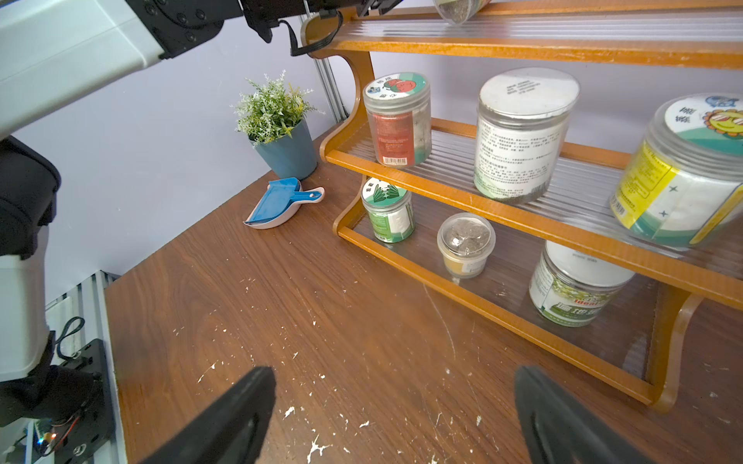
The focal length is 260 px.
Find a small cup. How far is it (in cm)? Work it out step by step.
Location: (464, 244)
Edges: (442, 254), (494, 233)
Size in the image = sqrt((494 - 442)**2 + (254 - 233)**2) = 56 px
Real size ~ 8.0 cm
Depth = focal length * real size / size in the image = 260 * 8.0 / 56 = 37.1 cm
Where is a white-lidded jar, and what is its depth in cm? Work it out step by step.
Location: (519, 132)
Edges: (477, 119), (561, 147)
Size in the image = sqrt((561 - 477)**2 + (147 - 119)**2) = 89 px
Real size ~ 8.0 cm
Depth = focal length * real size / size in the image = 260 * 8.0 / 89 = 23.4 cm
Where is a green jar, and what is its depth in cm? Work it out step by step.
Location: (388, 211)
Edges: (367, 211), (412, 207)
Size in the image = sqrt((412 - 367)**2 + (211 - 207)**2) = 45 px
Real size ~ 7.6 cm
Depth = focal length * real size / size in the image = 260 * 7.6 / 45 = 43.9 cm
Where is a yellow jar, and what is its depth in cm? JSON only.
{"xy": [683, 172], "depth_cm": 18.2}
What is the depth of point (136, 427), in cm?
38.4
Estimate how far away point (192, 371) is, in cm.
42.0
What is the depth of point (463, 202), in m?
0.304
